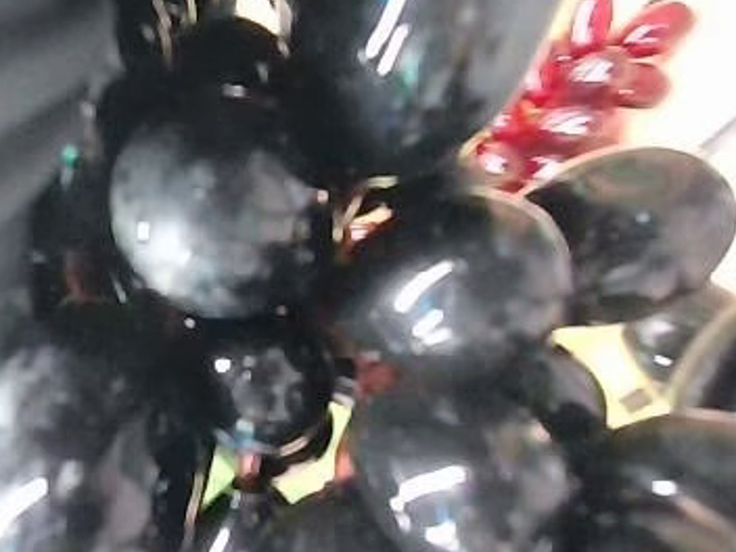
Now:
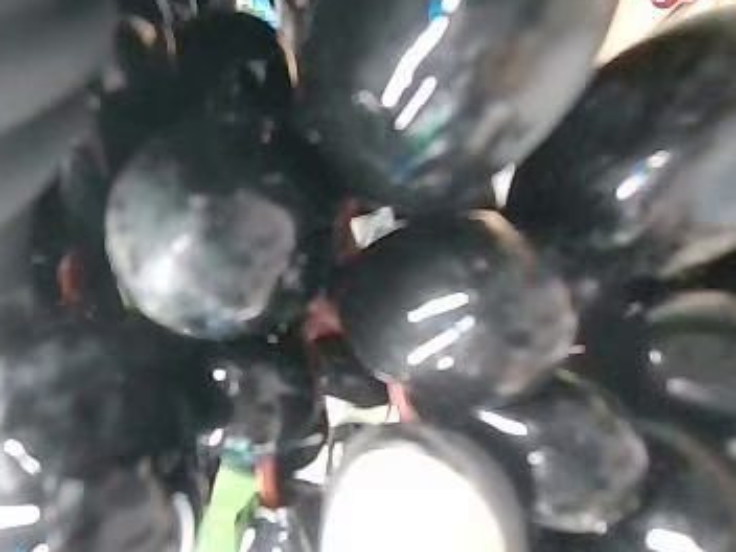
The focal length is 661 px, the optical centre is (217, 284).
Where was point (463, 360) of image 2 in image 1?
moved
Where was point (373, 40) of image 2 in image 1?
moved
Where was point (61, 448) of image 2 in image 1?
moved
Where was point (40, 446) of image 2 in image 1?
moved
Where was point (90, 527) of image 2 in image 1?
moved
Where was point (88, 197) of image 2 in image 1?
moved
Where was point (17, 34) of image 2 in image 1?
on the gripper
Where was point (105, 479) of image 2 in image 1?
moved
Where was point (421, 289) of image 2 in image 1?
moved
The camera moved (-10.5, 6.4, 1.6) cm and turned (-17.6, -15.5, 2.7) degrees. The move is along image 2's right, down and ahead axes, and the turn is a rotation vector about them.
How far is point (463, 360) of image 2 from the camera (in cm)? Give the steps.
Same point in image 1: it moved, so can't triangulate
Depth by eye ≈ 7.4 cm
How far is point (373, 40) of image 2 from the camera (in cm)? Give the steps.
Same point in image 1: it moved, so can't triangulate
Depth by eye ≈ 6.7 cm
